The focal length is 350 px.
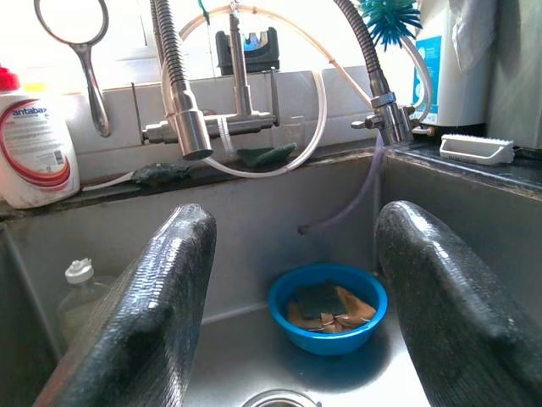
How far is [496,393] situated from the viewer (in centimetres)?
5.4

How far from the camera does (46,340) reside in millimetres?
427

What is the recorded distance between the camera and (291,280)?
1.685ft

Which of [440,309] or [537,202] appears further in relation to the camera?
[537,202]

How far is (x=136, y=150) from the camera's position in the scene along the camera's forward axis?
476 mm

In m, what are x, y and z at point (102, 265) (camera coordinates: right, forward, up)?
(-0.226, 0.438, -0.085)

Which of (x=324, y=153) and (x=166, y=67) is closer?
(x=166, y=67)

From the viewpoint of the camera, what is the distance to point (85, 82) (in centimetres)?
44.1

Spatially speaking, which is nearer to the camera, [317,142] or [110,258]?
[110,258]

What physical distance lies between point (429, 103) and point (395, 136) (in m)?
0.07

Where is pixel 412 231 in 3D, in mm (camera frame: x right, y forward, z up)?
(34, 82, -7)

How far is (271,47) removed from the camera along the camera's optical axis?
49.5cm

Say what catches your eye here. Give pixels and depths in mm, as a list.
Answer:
- blue bowl (329, 307): 474 mm

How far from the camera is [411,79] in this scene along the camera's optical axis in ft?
1.70

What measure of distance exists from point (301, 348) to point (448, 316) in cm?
41.0

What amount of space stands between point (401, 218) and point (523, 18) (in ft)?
1.40

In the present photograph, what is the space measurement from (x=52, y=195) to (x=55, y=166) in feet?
0.12

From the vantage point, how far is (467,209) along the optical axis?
1.217 feet
